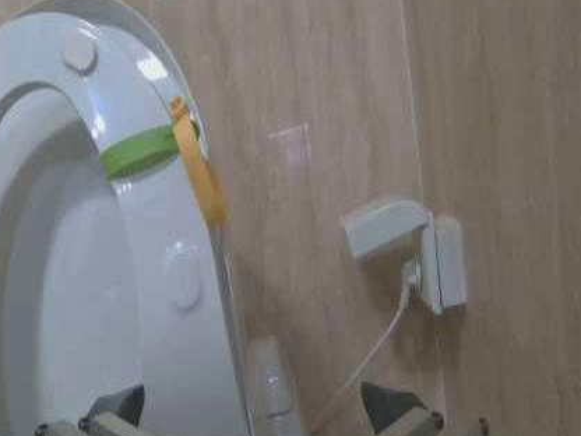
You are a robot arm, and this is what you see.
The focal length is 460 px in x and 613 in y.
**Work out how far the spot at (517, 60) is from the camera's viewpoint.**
~433 millimetres

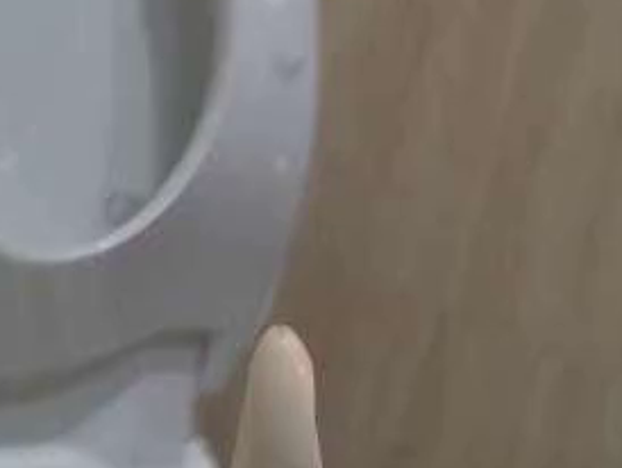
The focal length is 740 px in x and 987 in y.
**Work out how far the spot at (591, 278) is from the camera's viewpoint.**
~668 millimetres

